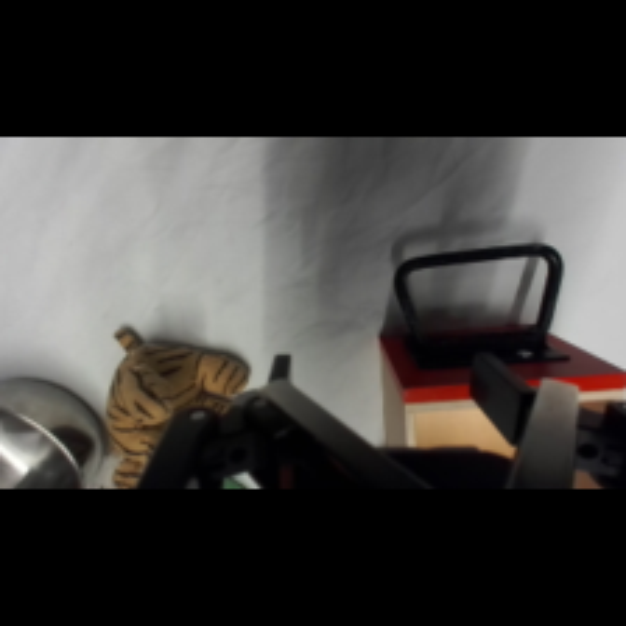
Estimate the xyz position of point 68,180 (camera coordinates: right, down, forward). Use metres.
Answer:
(-0.166, -0.093, 0.229)

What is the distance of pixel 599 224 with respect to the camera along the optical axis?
0.232 meters

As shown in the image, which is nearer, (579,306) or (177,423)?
(177,423)

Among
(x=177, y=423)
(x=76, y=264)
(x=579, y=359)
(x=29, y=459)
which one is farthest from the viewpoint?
(x=29, y=459)

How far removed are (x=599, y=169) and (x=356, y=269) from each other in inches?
6.66

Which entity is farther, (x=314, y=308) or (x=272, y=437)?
(x=314, y=308)

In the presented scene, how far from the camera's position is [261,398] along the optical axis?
0.108 meters

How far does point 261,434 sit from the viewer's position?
0.335 feet

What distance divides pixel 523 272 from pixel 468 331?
0.187ft

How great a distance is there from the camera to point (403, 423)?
190mm

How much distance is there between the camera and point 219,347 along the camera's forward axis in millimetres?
270

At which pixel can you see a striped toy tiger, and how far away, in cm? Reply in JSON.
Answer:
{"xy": [166, 395], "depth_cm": 20.5}

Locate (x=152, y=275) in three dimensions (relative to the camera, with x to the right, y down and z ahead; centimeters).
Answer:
(-12.0, -3.1, 25.0)

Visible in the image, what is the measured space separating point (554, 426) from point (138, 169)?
260mm

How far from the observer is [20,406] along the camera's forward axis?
24.4 centimetres

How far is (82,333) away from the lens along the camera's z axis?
26.8 centimetres

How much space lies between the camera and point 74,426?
26.6 centimetres

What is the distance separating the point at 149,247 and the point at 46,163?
0.268 feet
